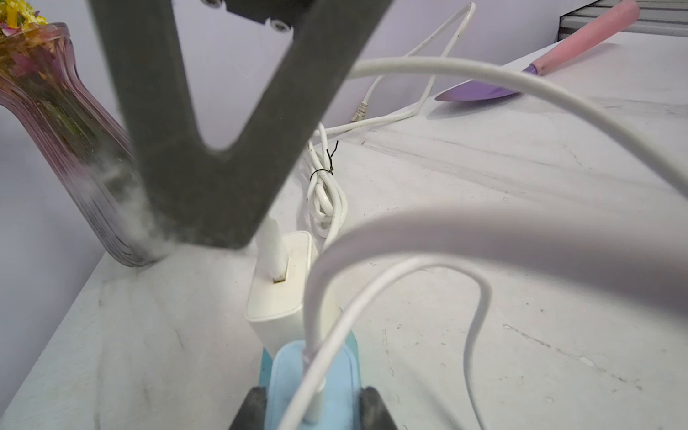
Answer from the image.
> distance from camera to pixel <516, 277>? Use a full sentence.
The distance between the lens and pixel <516, 277> is 19.5 centimetres.
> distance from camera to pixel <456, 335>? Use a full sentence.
The distance between the lens and pixel <456, 335> is 17.8 centimetres.
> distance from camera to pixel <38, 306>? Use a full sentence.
The distance between the lens and pixel <38, 306> is 30.1 centimetres.
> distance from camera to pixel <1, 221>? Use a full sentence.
The distance between the lens and pixel <1, 221> is 29.6 centimetres.
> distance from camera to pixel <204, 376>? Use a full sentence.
The distance between the lens and pixel <204, 376> is 20.3 centimetres.
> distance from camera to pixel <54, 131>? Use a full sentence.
The distance between the lens and pixel <54, 131> is 26.2 centimetres.
